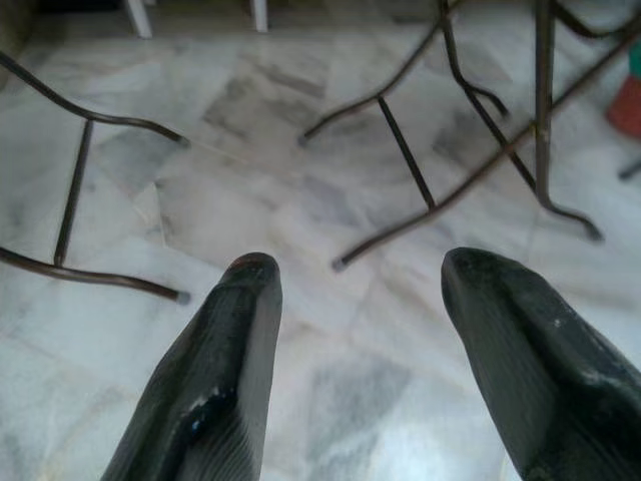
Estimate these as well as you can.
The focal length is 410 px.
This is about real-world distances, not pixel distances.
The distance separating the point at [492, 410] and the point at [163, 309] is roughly 32.0 inches.
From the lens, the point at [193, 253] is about 34.4 inches away.
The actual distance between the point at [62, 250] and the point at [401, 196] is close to 28.3 inches.
